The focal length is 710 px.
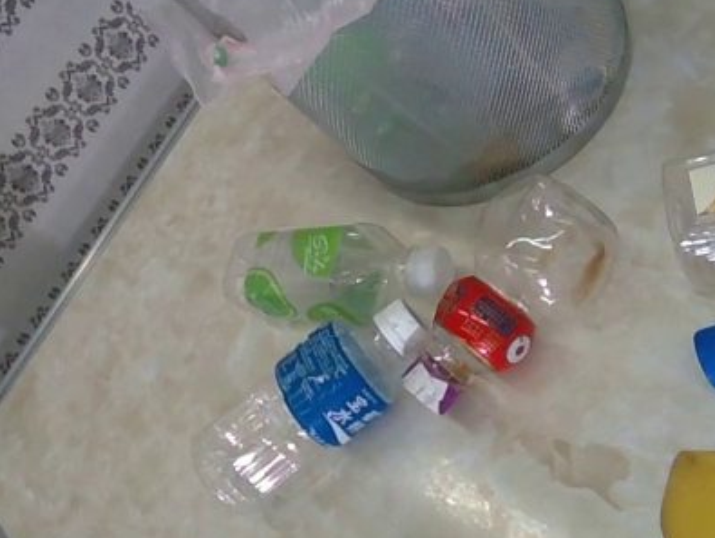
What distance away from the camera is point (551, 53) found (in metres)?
0.406

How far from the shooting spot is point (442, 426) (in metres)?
0.430

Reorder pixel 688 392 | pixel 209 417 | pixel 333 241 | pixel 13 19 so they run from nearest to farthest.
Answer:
pixel 688 392 < pixel 333 241 < pixel 209 417 < pixel 13 19

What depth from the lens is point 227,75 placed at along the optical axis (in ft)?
1.224

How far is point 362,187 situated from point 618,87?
19.7 cm

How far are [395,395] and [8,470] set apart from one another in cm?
39.2

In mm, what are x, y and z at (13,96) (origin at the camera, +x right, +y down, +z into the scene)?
(-352, -175, 696)

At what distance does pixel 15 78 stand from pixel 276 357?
0.422 meters

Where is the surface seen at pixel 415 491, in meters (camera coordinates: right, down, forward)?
(0.033, 0.127, 0.420)

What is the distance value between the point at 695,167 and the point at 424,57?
0.145m

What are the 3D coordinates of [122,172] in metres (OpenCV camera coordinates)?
(-0.273, -0.111, 0.807)

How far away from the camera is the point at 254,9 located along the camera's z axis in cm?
29.5

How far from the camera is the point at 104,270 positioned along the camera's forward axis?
695 millimetres

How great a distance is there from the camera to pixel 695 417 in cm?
36.2

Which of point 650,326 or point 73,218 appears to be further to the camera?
point 73,218

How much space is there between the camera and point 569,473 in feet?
1.248

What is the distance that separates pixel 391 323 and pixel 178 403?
21.7cm

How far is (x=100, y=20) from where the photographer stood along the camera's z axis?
2.406 ft

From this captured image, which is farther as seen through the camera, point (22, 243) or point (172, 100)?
point (172, 100)

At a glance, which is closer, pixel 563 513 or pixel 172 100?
pixel 563 513

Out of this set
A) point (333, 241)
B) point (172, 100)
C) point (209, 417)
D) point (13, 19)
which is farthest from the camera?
point (172, 100)

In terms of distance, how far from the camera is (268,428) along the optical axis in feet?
1.586

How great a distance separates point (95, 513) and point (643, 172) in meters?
0.461
